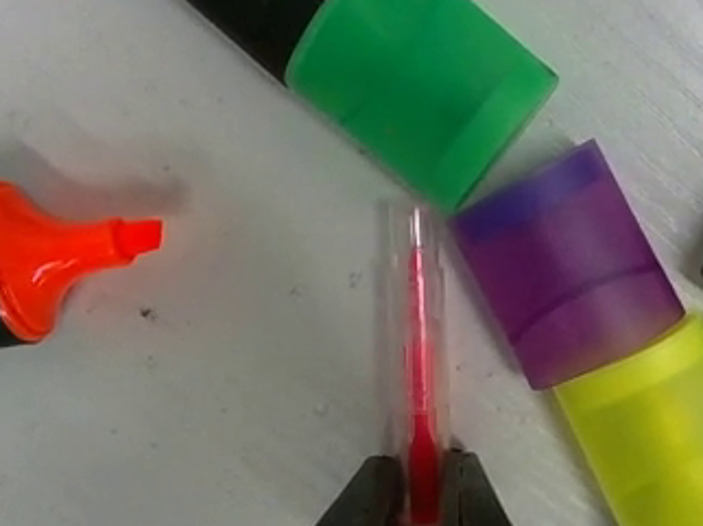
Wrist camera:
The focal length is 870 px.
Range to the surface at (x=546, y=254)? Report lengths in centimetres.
12 cm
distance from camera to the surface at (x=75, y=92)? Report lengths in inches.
6 in
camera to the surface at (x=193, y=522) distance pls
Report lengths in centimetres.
16 cm
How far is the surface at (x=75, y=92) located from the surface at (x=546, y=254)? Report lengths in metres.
0.08 m
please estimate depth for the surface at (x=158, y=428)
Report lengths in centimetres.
16 cm
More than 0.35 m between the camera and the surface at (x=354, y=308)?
no
